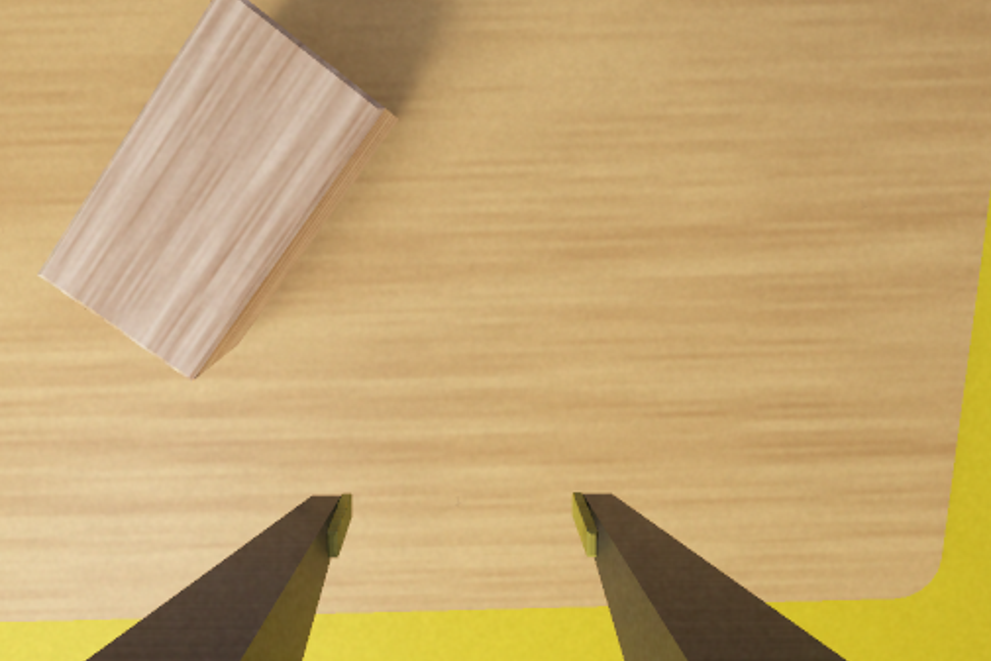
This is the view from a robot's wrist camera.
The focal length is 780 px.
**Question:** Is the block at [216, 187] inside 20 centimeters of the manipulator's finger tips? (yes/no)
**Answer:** yes

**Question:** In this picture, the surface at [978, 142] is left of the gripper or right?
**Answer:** right

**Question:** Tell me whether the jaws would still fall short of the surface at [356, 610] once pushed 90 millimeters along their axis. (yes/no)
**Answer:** yes

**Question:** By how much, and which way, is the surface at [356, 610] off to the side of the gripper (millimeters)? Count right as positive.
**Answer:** -37

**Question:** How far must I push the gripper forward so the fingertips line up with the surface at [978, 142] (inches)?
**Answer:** 5

